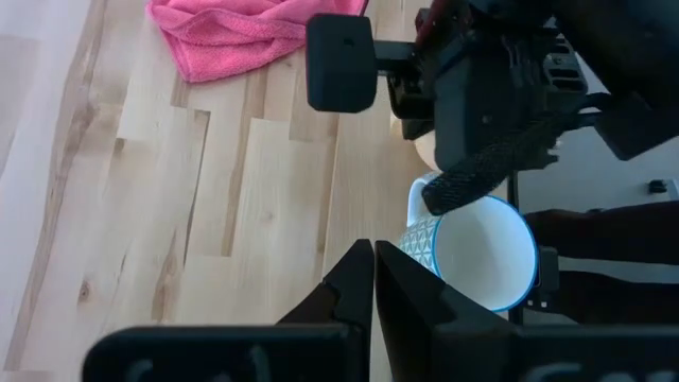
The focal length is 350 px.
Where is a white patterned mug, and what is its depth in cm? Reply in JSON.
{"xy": [472, 244], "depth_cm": 30.5}
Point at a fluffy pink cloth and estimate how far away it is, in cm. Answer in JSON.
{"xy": [227, 35], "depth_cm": 38.2}
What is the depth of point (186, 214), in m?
0.351
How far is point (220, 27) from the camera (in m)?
0.379
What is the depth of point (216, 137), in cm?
37.4
